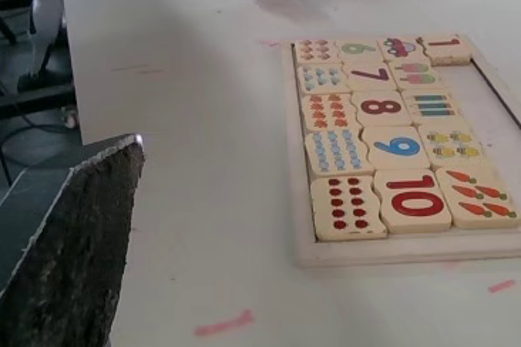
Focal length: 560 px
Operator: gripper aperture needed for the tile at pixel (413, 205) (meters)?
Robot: Roughly 0.027 m.
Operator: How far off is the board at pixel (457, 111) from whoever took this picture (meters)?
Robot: Roughly 0.295 m.
